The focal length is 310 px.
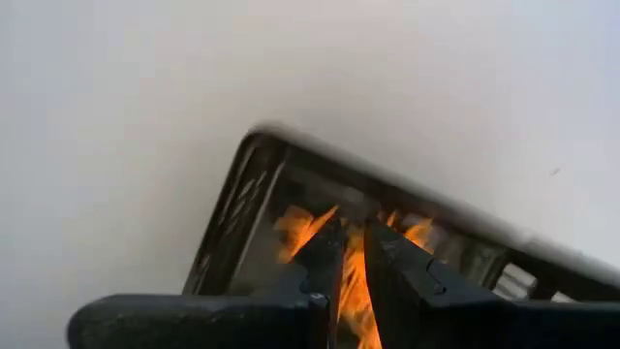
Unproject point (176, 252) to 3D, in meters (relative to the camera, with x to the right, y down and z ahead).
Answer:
(-0.063, 0.035, 0.146)

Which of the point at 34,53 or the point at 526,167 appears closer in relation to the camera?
the point at 34,53

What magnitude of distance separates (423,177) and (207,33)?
118 mm

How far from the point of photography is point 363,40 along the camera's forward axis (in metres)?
0.138

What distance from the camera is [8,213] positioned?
132 millimetres

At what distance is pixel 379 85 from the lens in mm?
143

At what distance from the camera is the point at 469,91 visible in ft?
0.489

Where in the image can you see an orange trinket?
(354,276)

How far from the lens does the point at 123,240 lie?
5.55 inches

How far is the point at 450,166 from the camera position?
0.156 metres

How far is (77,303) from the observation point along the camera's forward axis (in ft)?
0.473

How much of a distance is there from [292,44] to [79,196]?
0.370 ft

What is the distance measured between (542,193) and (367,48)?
0.121 meters

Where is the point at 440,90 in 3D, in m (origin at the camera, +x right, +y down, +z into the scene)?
(0.060, -0.041, 0.147)

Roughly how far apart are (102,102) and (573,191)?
0.771ft

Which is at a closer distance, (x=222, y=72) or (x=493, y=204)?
(x=222, y=72)

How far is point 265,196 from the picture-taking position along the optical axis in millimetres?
142

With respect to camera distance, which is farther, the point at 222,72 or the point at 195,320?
the point at 222,72
